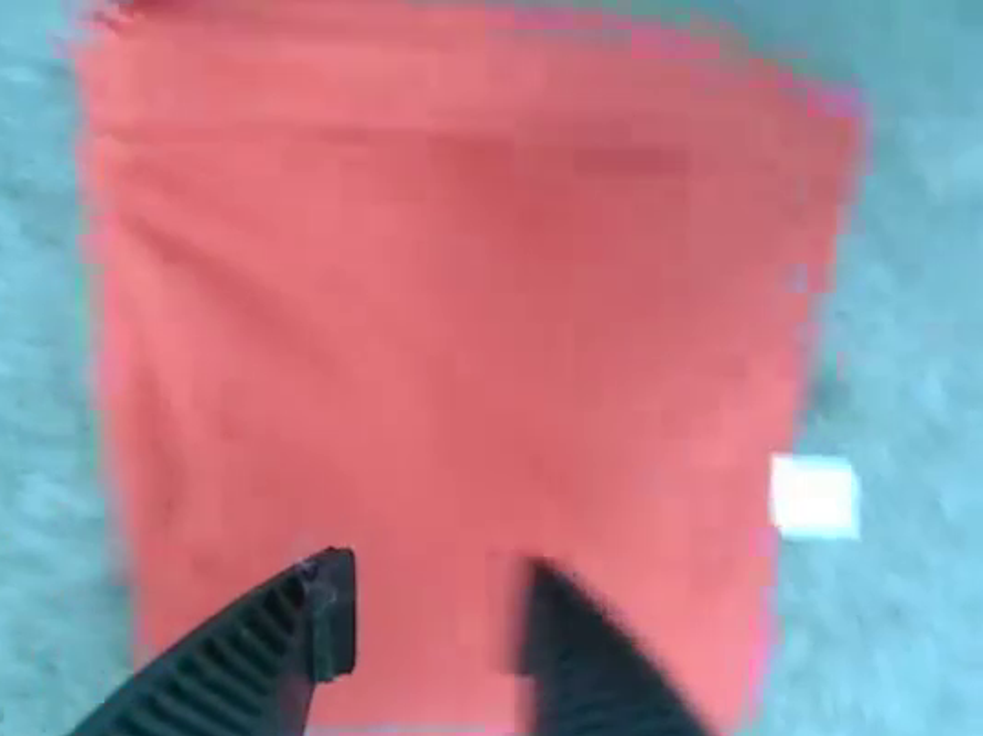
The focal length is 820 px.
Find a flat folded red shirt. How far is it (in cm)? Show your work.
Location: (434, 312)
Edge pixels: (96, 369), (808, 369)
Size in the image = 808 − 96 = 712 px
Actual size ≈ 17.0 cm
Depth = focal length × actual size ÷ size in the image = 820 × 17.0 ÷ 712 = 19.6 cm
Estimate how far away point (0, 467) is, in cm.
19.6
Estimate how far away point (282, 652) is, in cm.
10.9
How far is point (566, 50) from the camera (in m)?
0.175
